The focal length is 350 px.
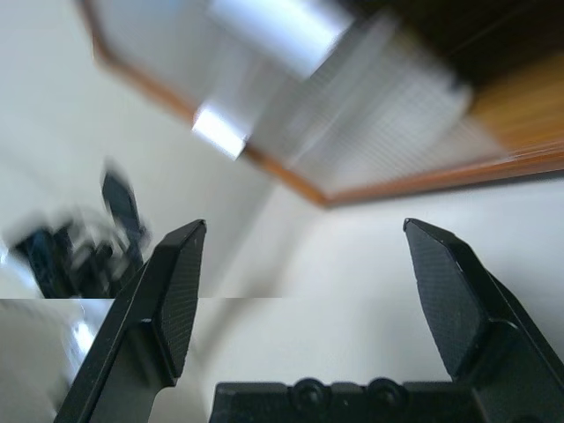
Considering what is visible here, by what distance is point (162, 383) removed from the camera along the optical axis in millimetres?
76

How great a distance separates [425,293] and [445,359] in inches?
0.76

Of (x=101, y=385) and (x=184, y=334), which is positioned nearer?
(x=101, y=385)

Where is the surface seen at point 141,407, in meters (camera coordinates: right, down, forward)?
(-0.028, 0.040, 0.070)

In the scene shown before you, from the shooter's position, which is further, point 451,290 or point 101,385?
point 451,290

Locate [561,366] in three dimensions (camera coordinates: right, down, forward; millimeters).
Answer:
(48, 26, 58)

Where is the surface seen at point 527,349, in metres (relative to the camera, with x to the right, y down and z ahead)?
(0.046, 0.026, 0.063)

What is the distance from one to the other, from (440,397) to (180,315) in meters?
0.056

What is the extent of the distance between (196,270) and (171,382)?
1.17 inches

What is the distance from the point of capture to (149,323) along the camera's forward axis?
0.218 ft

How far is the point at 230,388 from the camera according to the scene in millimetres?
63

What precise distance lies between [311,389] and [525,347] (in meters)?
0.040

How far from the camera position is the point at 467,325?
0.073 metres

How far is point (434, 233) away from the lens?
0.093m

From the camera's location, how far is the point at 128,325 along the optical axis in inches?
2.58

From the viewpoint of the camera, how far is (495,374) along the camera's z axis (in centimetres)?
7.0

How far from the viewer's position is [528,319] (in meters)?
0.067

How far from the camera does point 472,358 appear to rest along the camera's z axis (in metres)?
0.072

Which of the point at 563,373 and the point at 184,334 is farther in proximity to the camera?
the point at 184,334

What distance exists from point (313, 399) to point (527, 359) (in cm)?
4.0
